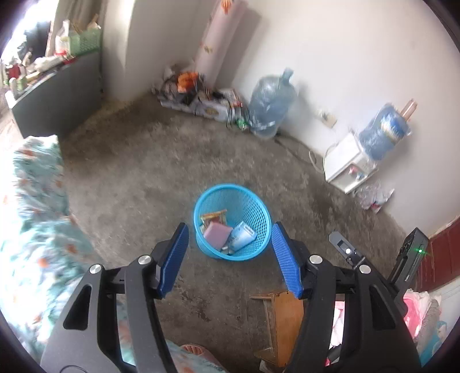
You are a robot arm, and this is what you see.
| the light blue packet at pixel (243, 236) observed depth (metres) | 0.59 |
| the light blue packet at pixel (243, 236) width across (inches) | 3 |
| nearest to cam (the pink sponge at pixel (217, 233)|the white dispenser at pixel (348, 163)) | pink sponge |
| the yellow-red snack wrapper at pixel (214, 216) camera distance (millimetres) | 603 |
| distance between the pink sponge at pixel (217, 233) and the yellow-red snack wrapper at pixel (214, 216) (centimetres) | 6 |
